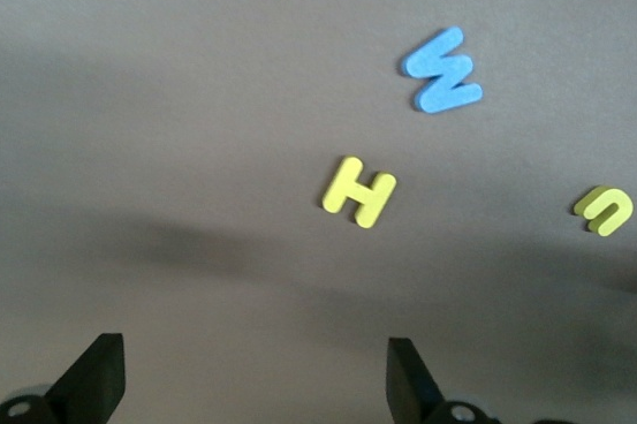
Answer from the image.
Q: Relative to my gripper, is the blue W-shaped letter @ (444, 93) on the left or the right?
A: That's right.
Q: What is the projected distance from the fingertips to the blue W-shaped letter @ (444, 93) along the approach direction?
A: Roughly 6.9cm.
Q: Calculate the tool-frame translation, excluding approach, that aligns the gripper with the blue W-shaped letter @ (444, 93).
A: Move the gripper 9.0cm right and 10.5cm up.
